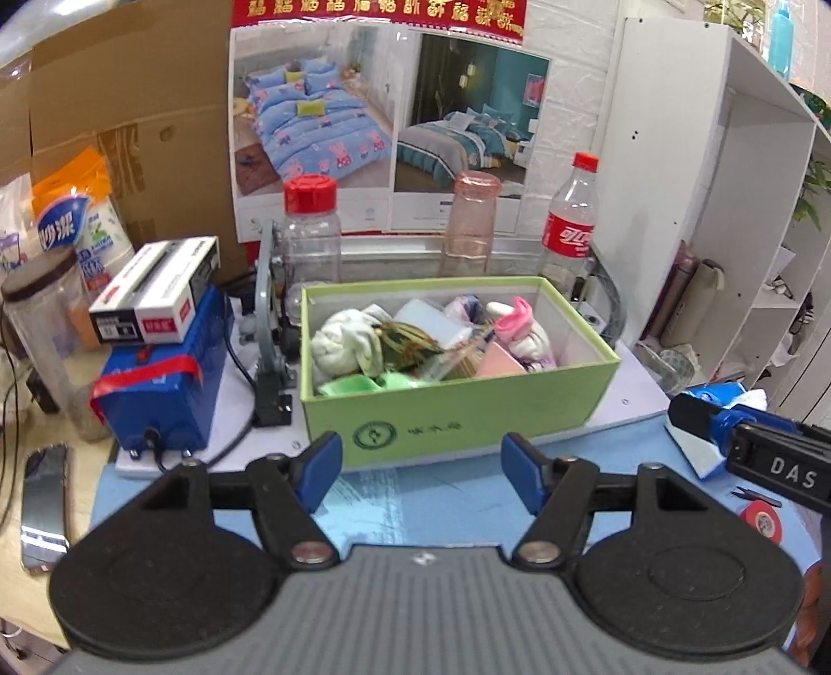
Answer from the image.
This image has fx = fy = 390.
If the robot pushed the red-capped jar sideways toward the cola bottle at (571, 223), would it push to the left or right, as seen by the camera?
right
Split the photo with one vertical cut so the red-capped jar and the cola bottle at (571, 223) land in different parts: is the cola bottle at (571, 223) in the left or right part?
right
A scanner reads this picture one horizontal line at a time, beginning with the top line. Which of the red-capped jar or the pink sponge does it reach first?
the red-capped jar
